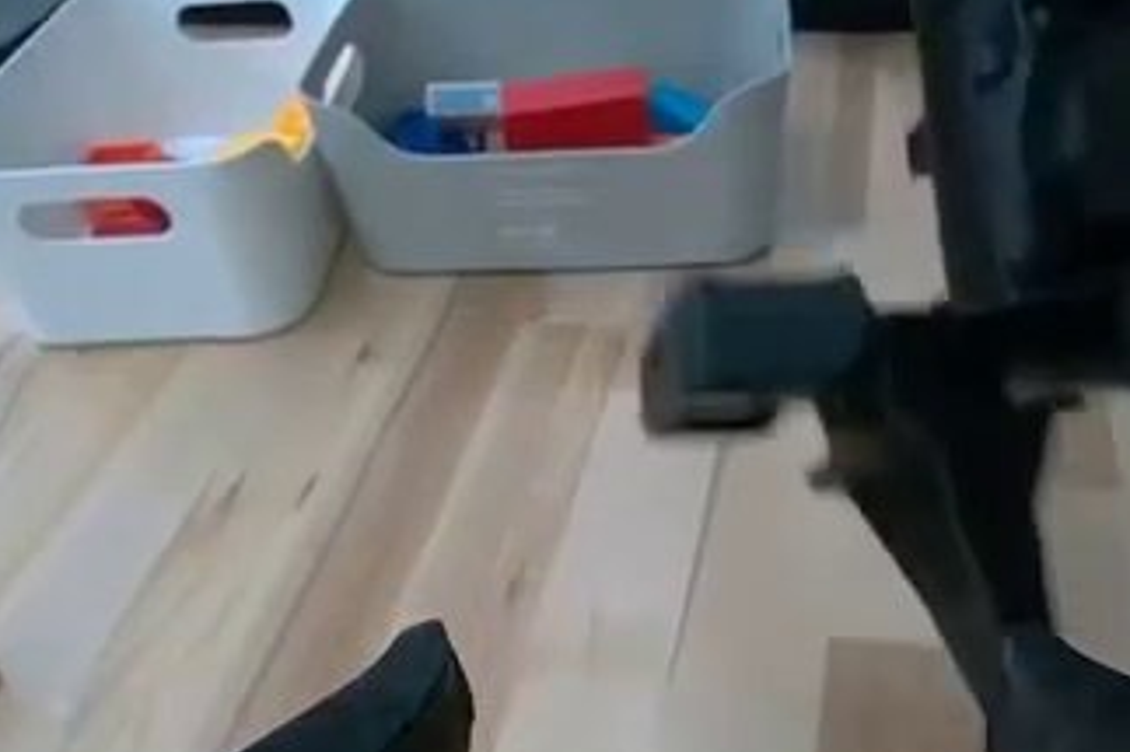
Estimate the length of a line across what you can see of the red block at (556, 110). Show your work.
Actual size ≈ 5.9 cm
Edge pixels: (502, 110), (645, 110)
Size in the image = 645 - 502 = 143 px
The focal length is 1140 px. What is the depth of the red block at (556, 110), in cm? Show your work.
Distance from the camera = focal length × actual size / size in the image = 1140 × 5.9 / 143 = 47.0 cm
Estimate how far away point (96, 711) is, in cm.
32.7
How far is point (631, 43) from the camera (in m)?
0.541
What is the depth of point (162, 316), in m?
0.450
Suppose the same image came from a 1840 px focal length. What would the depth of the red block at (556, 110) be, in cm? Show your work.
Distance from the camera = focal length × actual size / size in the image = 1840 × 5.9 / 143 = 75.9 cm
